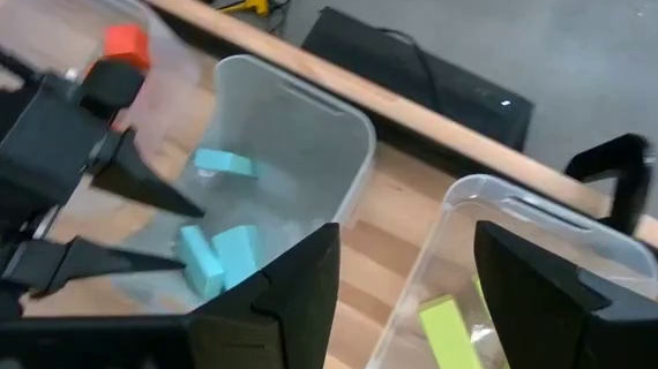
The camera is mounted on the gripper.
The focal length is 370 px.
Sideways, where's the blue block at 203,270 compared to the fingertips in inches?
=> 5.9 inches to the left
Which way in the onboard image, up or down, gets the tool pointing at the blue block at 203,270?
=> down
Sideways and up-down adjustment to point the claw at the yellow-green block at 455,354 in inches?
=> 1.9 inches to the right; 6.7 inches down
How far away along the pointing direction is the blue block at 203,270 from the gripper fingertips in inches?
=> ~6.2 inches
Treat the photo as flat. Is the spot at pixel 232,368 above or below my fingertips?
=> below
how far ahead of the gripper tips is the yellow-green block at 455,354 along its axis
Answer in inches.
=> ~4.6 inches
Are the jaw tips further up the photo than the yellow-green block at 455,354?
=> yes
